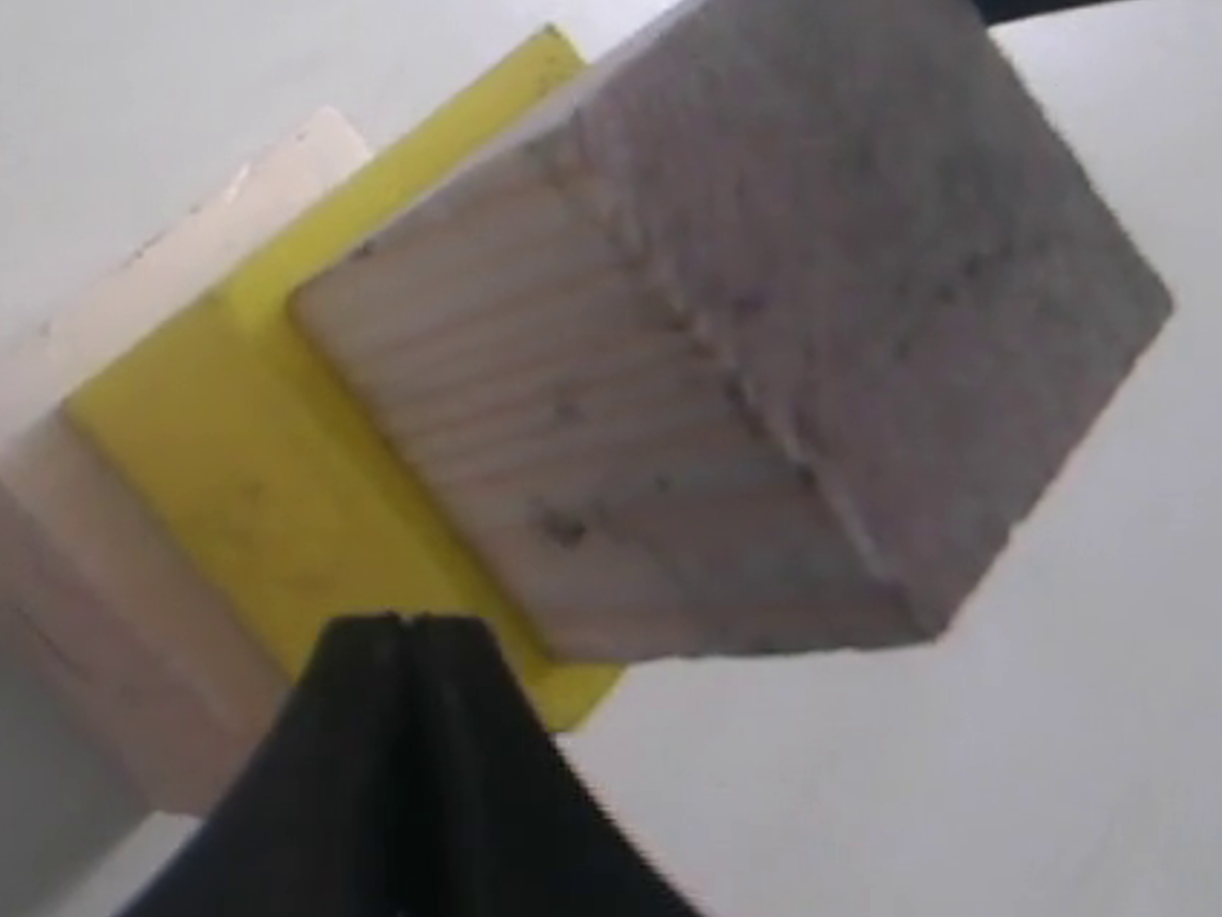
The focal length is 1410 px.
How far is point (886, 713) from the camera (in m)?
0.345
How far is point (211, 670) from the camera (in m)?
0.191
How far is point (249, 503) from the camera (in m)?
0.166
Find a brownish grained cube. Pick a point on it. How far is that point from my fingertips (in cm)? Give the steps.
Where the fingertips would meet: pixel (423, 723), depth ~ 12.0 cm
Brownish grained cube: pixel (739, 353), depth ~ 10.6 cm
Ahead = object depth - fingertip depth = 10.6 - 12.0 = -1.4 cm
Right of the fingertips ~ 2.3 cm
Down from the fingertips ~ -3.1 cm
Total distance = sqrt(ahead**2 + right**2 + down**2) = sqrt((-1.4)**2 + 2.3**2 + (-3.1)**2) = 4.1 cm
